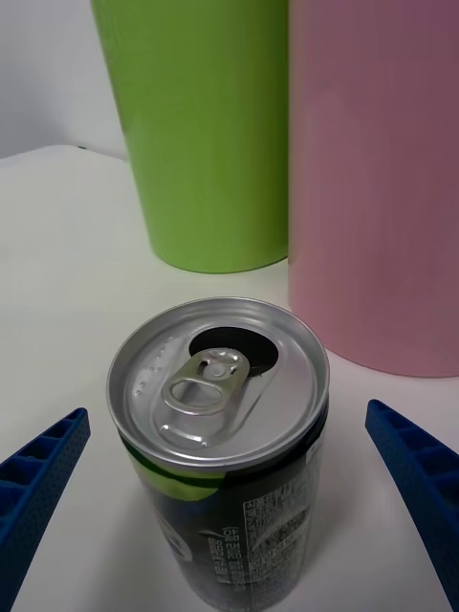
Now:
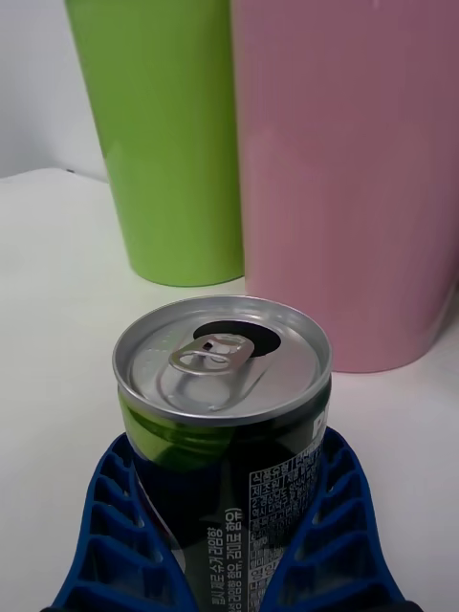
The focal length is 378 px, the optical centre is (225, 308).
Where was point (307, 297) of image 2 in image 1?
[379, 288]
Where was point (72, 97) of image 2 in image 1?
[82, 63]
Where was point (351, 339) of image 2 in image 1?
[432, 340]
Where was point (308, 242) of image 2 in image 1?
[387, 218]
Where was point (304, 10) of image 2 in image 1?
out of view
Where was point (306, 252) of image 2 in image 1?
[383, 231]
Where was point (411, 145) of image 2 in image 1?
out of view
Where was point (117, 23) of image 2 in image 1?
out of view
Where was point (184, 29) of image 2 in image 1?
out of view
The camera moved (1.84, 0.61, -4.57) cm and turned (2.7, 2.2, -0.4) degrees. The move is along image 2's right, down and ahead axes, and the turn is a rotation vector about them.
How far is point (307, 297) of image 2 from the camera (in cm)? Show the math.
In image 1: (379, 288)
Lens distortion: small
With the camera's turn undone = (379, 288) rotated by (-2.7, -2.2, 0.4) degrees = (362, 307)
Shift in x = 362 - 307 = 55 px
Pixels from centre = 362 - 225 = 137 px
Depth = (focal length * move right - pixels from centre * move ahead) / shift = (378 * 1.84 - 137 * (-4.57)) / 55 = (695.52 - (-626.09)) / 55 = 1321.61 / 55 = 24.0 cm
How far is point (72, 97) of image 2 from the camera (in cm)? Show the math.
In image 1: (82, 63)
Lens distortion: too large to triangulate
Depth by eye: about 58.4 cm
